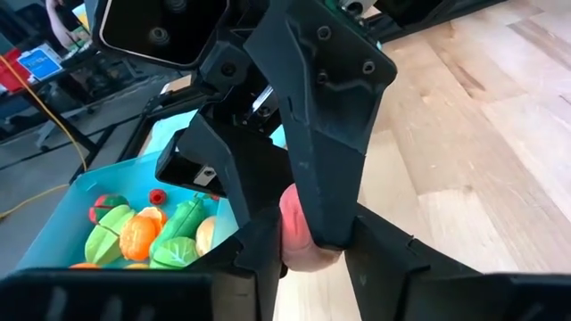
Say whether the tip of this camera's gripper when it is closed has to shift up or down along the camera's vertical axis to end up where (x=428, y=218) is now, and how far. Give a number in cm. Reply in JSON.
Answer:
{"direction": "down", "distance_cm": 2.9}

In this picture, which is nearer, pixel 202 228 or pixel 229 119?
pixel 229 119

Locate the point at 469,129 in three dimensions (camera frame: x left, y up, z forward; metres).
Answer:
(-0.189, 0.035, 0.298)

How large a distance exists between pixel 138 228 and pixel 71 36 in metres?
2.117

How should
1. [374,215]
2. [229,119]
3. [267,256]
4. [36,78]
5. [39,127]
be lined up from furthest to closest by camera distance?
[39,127]
[36,78]
[229,119]
[374,215]
[267,256]

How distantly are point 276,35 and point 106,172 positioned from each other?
394 mm

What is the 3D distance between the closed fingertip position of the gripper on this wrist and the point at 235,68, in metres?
0.077

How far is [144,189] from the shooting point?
1.355 ft

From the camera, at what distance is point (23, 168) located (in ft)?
9.932

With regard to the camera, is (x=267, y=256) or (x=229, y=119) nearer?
(x=267, y=256)

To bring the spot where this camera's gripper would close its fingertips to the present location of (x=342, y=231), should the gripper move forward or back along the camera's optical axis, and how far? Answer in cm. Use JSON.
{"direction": "back", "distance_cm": 2.5}

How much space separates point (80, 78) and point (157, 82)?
92.7 cm

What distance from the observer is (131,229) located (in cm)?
33.1

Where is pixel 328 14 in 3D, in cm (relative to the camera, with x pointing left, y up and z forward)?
(-1.3, 4.8, 9.3)

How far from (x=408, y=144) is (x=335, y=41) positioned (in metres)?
0.247

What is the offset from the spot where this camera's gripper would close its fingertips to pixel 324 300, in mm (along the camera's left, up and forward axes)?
(-20, -96, 130)

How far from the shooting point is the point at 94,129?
9.756ft

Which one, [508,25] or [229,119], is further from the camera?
[508,25]

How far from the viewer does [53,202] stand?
2277 millimetres

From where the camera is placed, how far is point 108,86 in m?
3.360

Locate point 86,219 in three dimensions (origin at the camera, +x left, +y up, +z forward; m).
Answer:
(0.276, -0.078, 0.393)

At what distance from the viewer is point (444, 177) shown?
0.273 m

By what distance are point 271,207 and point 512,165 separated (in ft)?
0.858

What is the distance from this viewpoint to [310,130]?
86mm

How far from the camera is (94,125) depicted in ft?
10.081

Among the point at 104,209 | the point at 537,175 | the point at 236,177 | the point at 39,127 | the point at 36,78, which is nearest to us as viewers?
the point at 236,177

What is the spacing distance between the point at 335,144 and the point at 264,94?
0.219 ft
